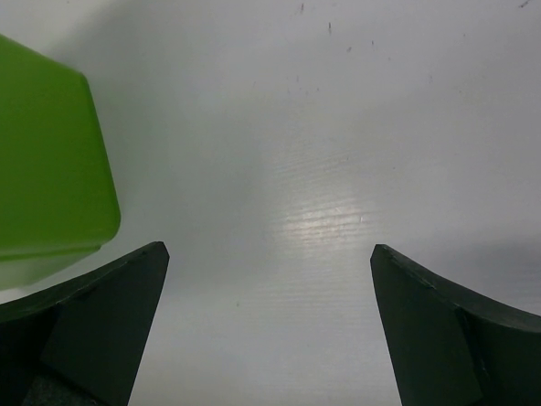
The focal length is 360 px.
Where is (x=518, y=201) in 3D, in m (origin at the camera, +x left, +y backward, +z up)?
(-0.175, -0.246, 0.001)

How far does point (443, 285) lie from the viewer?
9.5cm

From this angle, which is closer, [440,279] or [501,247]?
[440,279]

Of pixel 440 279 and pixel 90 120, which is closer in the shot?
pixel 440 279

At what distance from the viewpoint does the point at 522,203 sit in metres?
0.245

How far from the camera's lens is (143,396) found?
0.388 m

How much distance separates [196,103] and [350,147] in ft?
0.567

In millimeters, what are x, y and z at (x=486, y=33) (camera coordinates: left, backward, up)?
(-161, -261, 127)

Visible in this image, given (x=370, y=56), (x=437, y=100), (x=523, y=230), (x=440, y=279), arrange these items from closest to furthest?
(x=440, y=279)
(x=523, y=230)
(x=437, y=100)
(x=370, y=56)

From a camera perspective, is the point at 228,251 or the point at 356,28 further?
the point at 228,251

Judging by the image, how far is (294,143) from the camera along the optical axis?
1.067ft

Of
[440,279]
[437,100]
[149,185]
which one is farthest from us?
[149,185]

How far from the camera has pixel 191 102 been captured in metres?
0.381

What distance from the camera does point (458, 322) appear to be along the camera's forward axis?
0.243 feet

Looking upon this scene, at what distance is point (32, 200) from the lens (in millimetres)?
331

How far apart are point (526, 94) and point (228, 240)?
27.0 cm

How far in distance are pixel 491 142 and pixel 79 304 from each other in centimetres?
27.6

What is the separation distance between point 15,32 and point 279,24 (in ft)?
1.440

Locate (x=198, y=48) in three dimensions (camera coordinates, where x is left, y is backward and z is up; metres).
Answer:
(0.076, -0.381, 0.163)

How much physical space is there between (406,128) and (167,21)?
291 millimetres

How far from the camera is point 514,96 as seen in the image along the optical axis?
25.1cm

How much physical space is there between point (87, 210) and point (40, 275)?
0.464ft

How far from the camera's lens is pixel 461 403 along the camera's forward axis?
7.4 cm
